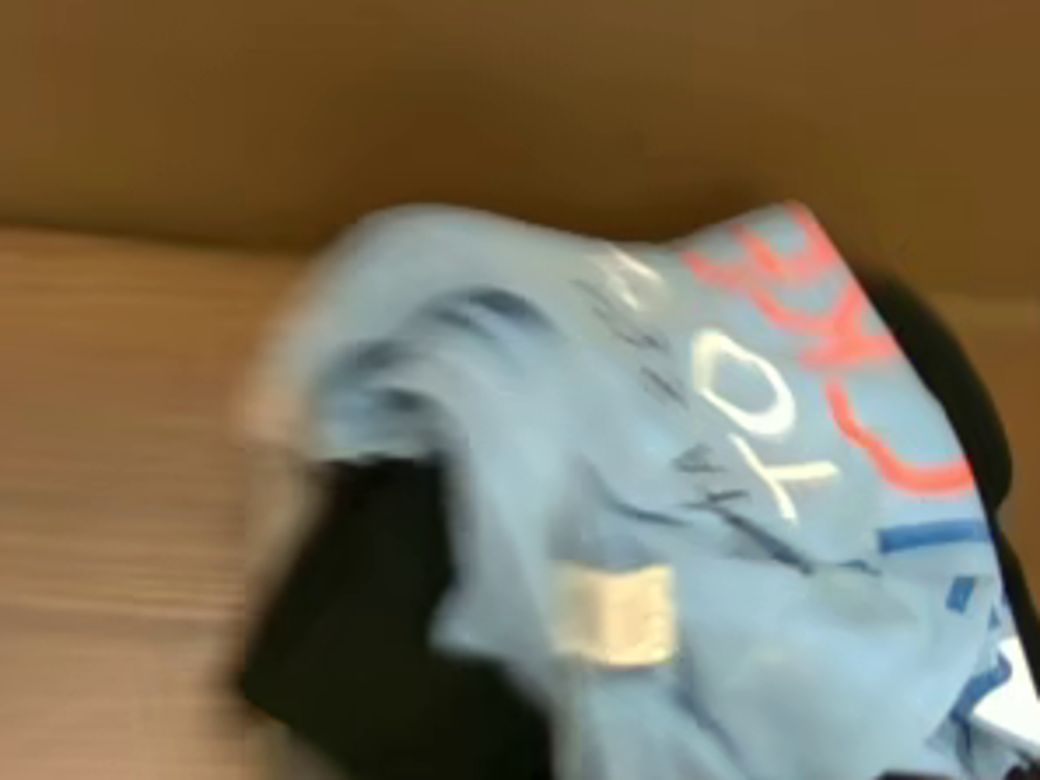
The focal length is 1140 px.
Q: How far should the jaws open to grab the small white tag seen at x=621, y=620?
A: 1.2 inches.
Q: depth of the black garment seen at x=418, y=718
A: 13.3 inches.
